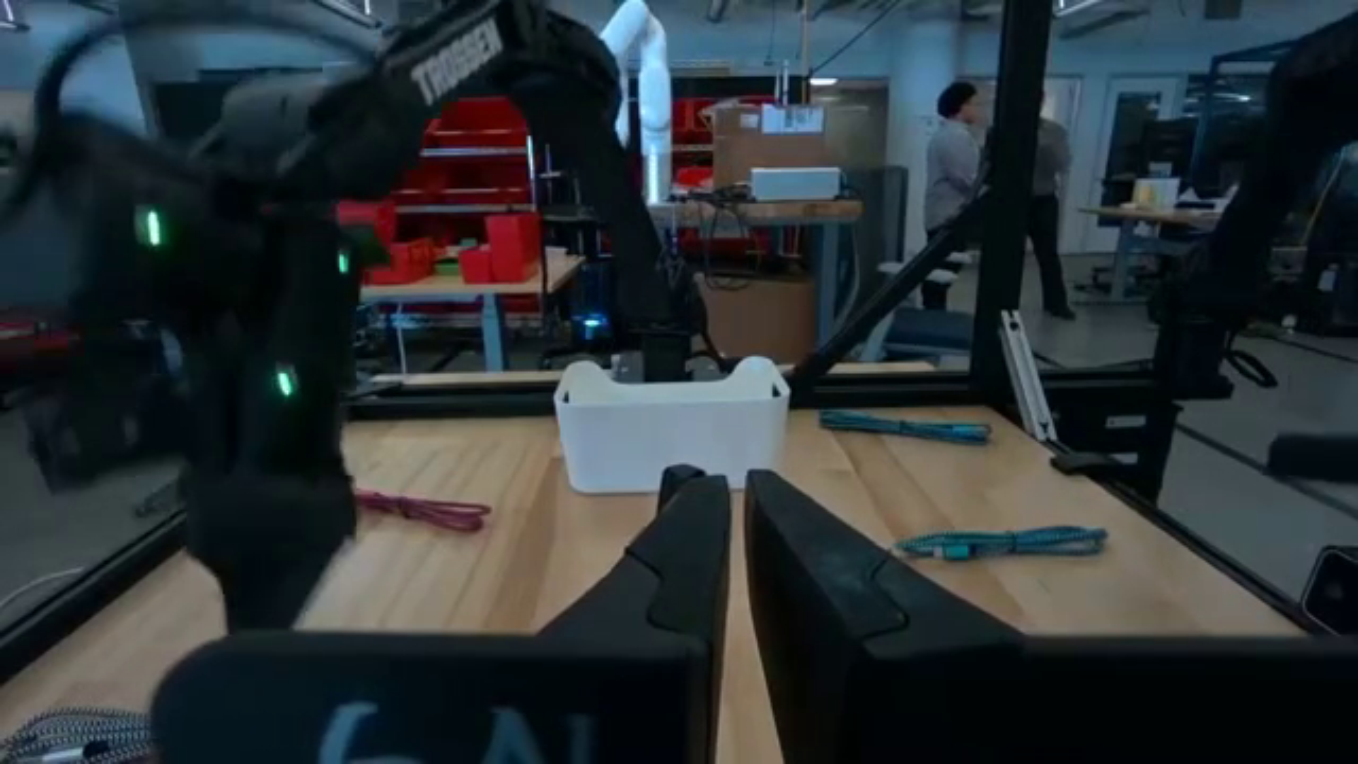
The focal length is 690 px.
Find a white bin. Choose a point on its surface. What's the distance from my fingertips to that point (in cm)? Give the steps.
Where the fingertips would meet: pixel (748, 509), depth ≈ 11.0 cm
White bin: pixel (639, 427), depth ≈ 54.9 cm
Forward = object depth − fingertip depth = 54.9 − 11.0 = 43.9 cm
Right of the fingertips ≈ -4.6 cm
Down from the fingertips ≈ 1.1 cm
Distance = √(forward² + right² + down²) = √(43.9² + (-4.6)² + 1.1²) = 44.2 cm
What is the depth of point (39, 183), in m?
0.235
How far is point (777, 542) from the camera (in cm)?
8.5
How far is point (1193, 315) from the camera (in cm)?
77.8
